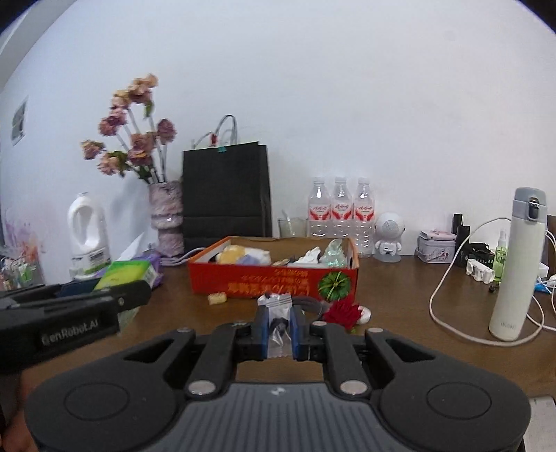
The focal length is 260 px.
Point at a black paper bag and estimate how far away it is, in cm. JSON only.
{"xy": [226, 184], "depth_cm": 68.3}
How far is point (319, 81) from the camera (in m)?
0.641
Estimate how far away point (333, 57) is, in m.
0.606
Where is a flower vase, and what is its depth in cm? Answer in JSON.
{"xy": [165, 195], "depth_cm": 72.4}
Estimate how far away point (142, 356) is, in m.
0.071
